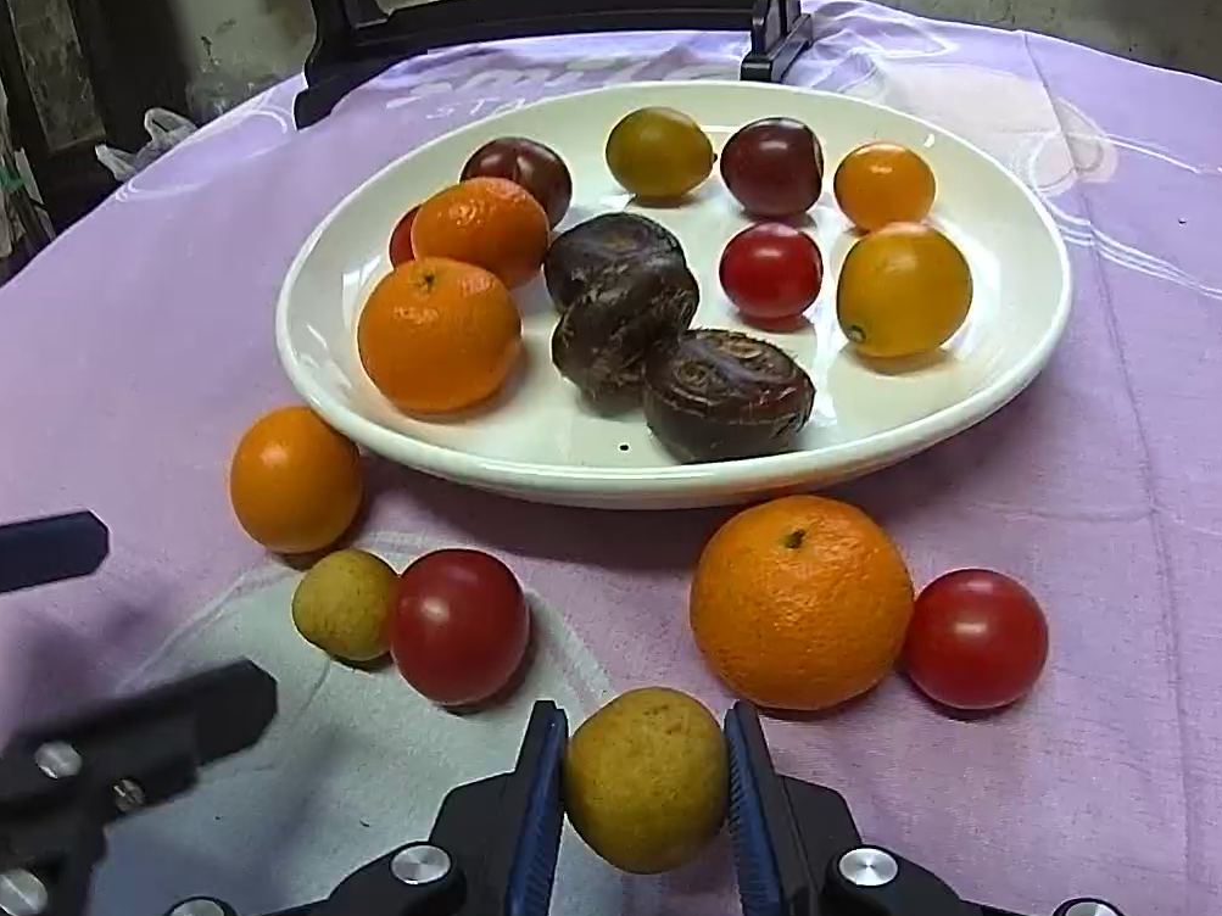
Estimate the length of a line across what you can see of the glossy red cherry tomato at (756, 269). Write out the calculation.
Real span ≈ 3.0 cm
Edge pixels: (720, 261), (820, 284)
Span in the image = √((820 - 720)² + (284 - 261)²) = 103 px
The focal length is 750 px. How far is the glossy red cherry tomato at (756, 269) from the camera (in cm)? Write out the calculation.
Distance from the camera = focal length · real span / span in the image = 750 · 3.0 / 103 = 21.8 cm
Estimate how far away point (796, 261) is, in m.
0.20
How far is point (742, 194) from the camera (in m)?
0.25
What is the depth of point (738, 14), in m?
0.39
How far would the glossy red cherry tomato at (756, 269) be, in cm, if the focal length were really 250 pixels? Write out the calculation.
Distance from the camera = focal length · real span / span in the image = 250 · 3.0 / 103 = 7.3 cm
